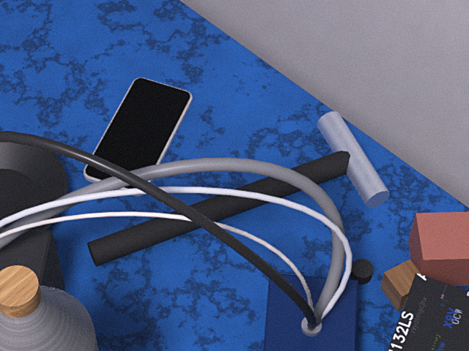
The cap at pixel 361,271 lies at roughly 1057 mm from the camera.
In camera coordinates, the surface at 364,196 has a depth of 1102 mm.
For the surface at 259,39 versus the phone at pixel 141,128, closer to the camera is the phone at pixel 141,128.
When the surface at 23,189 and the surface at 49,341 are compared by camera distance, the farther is the surface at 23,189.
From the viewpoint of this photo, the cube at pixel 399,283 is 1032 mm away.
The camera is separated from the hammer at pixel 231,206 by 1088 mm.
